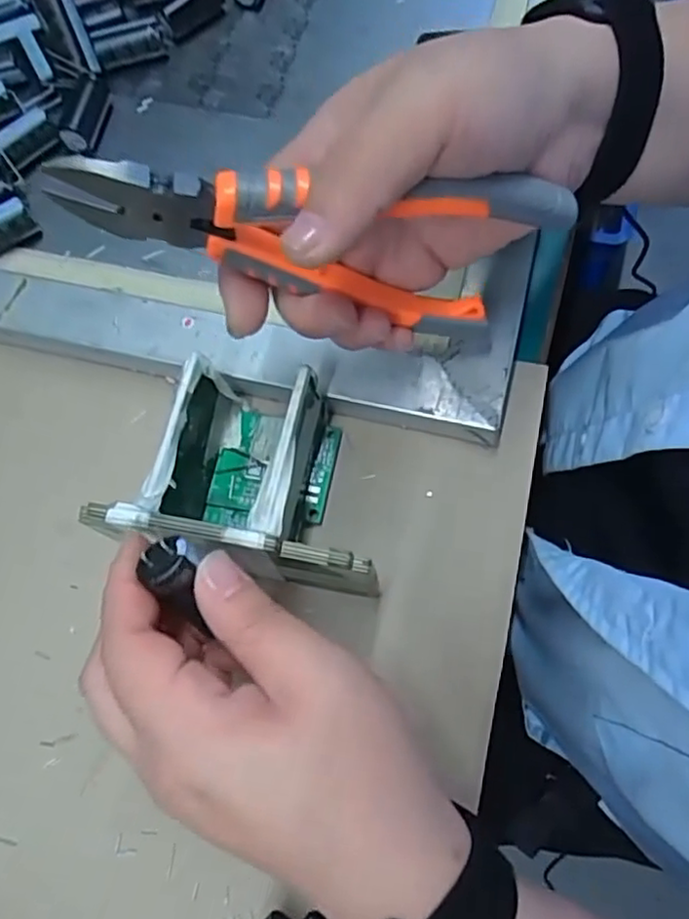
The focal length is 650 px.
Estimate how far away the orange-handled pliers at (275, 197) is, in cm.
21.0
